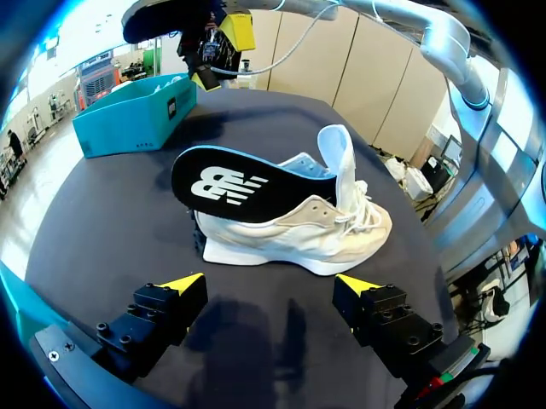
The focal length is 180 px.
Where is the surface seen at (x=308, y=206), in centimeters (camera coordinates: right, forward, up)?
(3.4, 16.5, 0.1)

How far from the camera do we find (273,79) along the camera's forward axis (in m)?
1.670

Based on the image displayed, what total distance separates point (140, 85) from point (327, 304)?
89.1cm

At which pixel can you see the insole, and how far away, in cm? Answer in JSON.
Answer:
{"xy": [240, 182], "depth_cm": 14.6}

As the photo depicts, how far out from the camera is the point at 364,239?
21.8 cm

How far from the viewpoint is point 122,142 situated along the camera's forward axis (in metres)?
0.310

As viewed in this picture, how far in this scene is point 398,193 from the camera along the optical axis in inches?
15.76

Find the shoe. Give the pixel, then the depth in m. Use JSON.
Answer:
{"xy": [299, 231], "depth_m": 0.183}

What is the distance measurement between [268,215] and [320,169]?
9.7 centimetres

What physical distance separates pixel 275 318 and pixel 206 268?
0.104 metres

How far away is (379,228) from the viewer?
22.7cm

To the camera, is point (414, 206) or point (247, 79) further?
point (414, 206)

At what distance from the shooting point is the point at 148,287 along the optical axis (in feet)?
0.211

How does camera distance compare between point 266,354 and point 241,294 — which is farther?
point 241,294

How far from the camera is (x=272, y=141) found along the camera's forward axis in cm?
44.0

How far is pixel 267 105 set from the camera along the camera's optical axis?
64.5 centimetres

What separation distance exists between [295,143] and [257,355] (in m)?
0.459

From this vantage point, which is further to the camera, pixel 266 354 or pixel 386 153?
pixel 386 153

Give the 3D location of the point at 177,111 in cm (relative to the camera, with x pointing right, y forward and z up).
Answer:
(-26.8, 40.7, 27.6)
